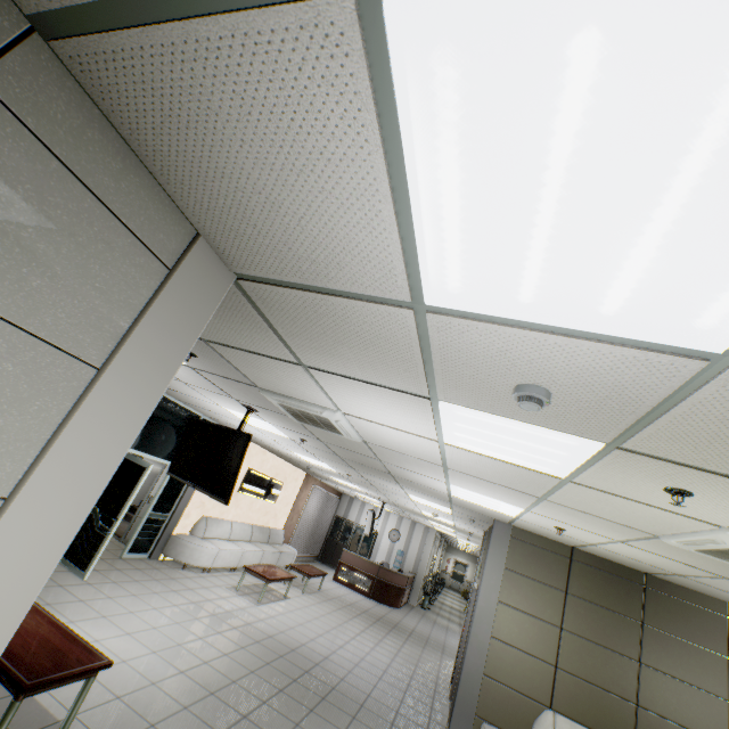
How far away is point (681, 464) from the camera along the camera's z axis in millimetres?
1912

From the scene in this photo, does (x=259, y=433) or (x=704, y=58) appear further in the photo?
(x=259, y=433)

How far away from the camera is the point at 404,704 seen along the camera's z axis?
245 inches

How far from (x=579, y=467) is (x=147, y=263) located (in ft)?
9.27

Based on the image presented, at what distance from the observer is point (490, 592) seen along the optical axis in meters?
5.88

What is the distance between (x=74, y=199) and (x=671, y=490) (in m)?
3.30

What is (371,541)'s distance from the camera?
56.3 ft

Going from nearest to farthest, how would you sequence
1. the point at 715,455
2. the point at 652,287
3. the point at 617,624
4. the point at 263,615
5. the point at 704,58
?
the point at 704,58 → the point at 652,287 → the point at 715,455 → the point at 617,624 → the point at 263,615

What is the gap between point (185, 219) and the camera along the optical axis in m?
1.56

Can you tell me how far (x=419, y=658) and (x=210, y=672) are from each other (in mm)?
6268

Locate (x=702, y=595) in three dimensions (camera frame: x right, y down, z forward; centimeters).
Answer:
(493, 337, 532)

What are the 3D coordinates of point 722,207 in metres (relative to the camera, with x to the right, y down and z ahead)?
(0.75, -0.33, 0.77)

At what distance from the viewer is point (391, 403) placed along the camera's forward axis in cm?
276

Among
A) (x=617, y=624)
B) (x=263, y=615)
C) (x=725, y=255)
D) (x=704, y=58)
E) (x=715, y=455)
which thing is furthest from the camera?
(x=263, y=615)

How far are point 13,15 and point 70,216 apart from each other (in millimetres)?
495

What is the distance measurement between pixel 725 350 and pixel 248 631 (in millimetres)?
7982

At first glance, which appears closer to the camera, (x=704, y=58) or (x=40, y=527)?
(x=704, y=58)

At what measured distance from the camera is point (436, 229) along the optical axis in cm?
110

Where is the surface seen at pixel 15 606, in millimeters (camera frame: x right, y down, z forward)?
(-1205, 835, 1258)

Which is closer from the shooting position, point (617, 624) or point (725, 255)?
point (725, 255)

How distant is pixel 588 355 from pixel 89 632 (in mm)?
6426

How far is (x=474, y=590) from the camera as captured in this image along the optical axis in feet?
26.0

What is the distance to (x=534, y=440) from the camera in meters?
2.35
